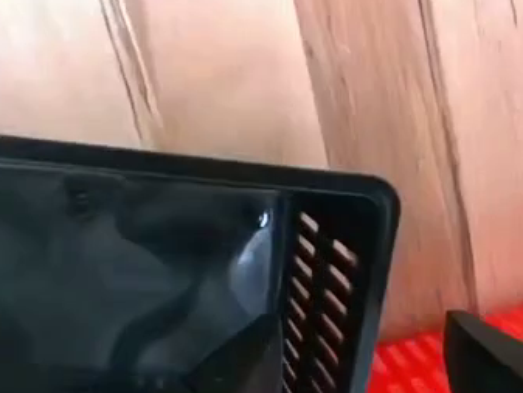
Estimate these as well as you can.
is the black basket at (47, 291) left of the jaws Yes.
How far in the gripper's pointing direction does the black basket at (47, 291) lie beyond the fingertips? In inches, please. 1.7 in.
